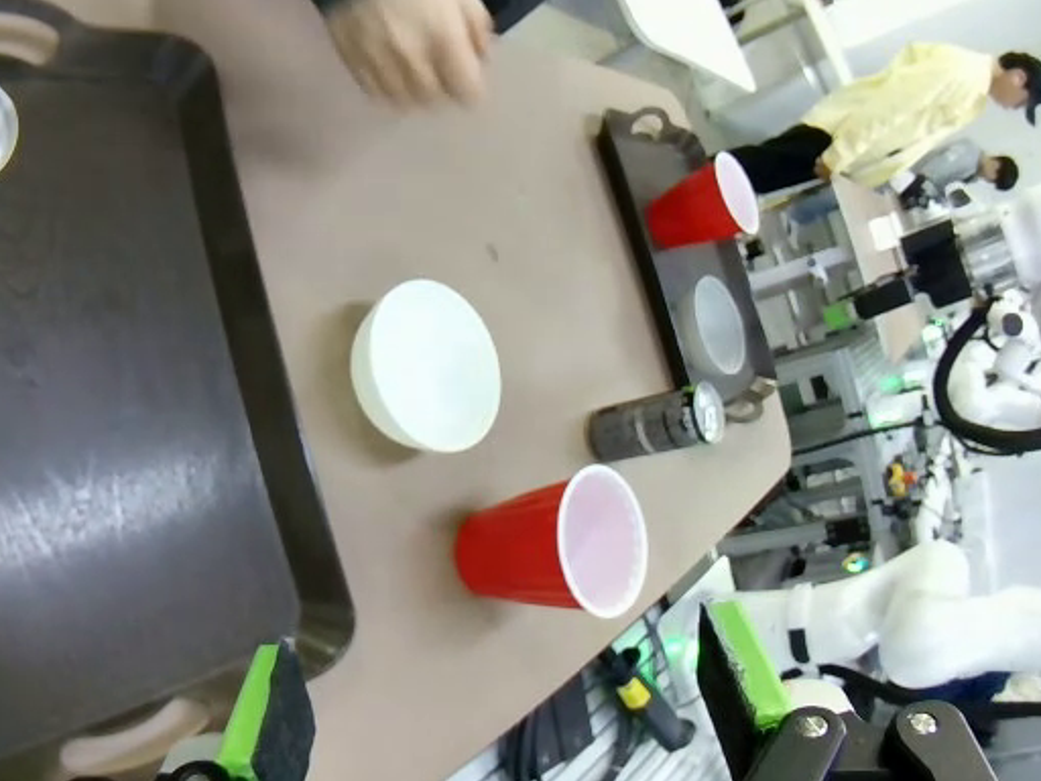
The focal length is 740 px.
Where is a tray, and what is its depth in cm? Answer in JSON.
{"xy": [70, 517], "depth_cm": 31.8}
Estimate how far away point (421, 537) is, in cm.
48.5
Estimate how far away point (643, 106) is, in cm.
93.9
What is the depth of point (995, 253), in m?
0.59
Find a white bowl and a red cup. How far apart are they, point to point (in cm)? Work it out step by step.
White bowl: pixel (427, 371), depth ≈ 45.9 cm
Red cup: pixel (562, 544), depth ≈ 42.3 cm
Difference in the image plane ≈ 12.9 cm
Depth difference = 45.9 - 42.3 = 3.6 cm
Straight-line distance = sqrt(difference in the image plane^2 + depth difference^2) = sqrt(12.9^2 + 3.6^2) = 13.4 cm
